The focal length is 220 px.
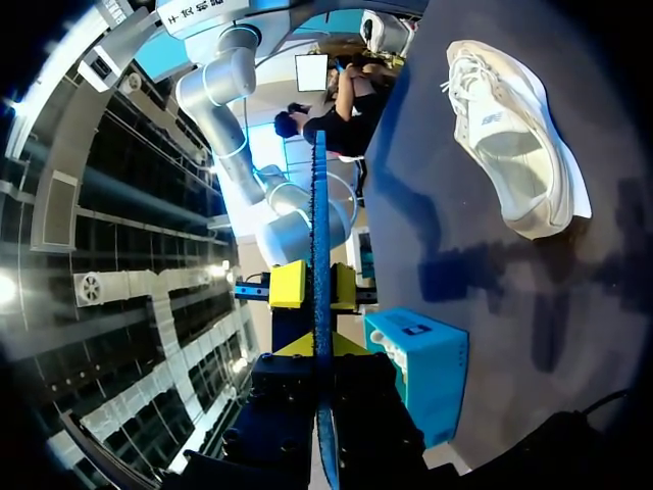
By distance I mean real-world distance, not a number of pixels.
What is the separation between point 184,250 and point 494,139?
621.7 cm

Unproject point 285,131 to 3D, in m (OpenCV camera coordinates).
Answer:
(-0.301, -0.907, 1.453)

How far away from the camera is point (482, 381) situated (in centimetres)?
26.3

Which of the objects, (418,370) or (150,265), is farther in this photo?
(150,265)

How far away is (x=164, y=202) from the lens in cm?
408.4

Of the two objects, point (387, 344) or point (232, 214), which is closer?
point (387, 344)

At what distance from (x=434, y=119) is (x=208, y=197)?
6880 mm

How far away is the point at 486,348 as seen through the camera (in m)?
0.270

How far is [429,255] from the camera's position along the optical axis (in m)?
0.483

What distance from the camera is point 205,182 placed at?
5688 millimetres

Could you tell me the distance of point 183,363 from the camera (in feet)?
13.090

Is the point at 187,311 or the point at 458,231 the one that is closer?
the point at 458,231

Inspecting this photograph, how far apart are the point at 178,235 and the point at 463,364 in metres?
6.051

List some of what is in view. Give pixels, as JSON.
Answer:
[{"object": "insole", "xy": [319, 204]}]

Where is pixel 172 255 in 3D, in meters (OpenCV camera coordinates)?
(-3.858, 0.147, 4.513)

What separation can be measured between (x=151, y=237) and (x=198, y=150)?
119.05 inches

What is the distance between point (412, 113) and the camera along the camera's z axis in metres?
0.421

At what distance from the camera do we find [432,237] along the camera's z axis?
45.8 cm
